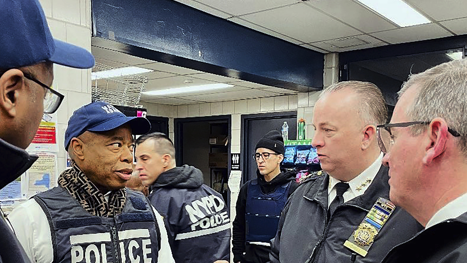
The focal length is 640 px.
The navy baseball cap @ (102, 121) — depth? Measure in m. Digits only.
=> 1.77
